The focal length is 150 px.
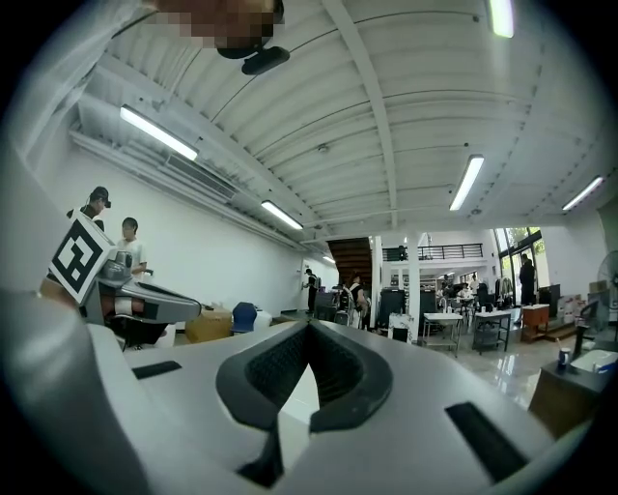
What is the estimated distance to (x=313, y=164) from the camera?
5.782 ft

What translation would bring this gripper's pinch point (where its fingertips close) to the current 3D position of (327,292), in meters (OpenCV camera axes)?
(0.428, 1.027, 3.436)

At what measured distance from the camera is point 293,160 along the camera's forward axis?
170.2 centimetres

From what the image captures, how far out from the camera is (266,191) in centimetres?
235.1

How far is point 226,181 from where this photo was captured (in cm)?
190.4

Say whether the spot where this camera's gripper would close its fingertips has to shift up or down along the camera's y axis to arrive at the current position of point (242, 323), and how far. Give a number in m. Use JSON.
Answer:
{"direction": "down", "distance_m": 1.181}

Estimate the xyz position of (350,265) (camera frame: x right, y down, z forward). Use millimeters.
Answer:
(1155, 485, 4226)

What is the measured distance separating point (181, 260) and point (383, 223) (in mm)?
4081

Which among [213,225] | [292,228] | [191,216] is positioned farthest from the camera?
[292,228]

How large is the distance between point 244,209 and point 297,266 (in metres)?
2.540

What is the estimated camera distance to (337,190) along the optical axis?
2.246 metres

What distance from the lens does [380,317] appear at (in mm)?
2767

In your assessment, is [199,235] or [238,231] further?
[238,231]

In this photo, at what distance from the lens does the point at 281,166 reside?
182.9cm

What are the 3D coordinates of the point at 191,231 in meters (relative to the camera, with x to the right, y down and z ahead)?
(-2.151, -0.315, 2.213)

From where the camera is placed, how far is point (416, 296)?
240.1 centimetres

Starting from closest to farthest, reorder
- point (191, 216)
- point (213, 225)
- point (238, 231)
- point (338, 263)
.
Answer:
point (191, 216) → point (213, 225) → point (238, 231) → point (338, 263)

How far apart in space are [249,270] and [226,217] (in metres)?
1.305

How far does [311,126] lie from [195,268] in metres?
2.835

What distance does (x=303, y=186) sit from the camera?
2214mm

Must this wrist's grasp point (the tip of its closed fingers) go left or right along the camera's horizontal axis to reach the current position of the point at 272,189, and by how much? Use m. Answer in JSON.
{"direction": "left", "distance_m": 0.573}

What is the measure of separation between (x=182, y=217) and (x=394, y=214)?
12.497 ft

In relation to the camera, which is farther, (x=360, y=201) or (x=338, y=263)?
(x=338, y=263)

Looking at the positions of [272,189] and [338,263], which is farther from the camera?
[338,263]

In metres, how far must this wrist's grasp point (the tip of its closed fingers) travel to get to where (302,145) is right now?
1.851

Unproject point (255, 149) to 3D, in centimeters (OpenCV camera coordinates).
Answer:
(-68.6, -123.3, 154.8)

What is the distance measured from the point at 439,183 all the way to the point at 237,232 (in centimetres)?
382.0
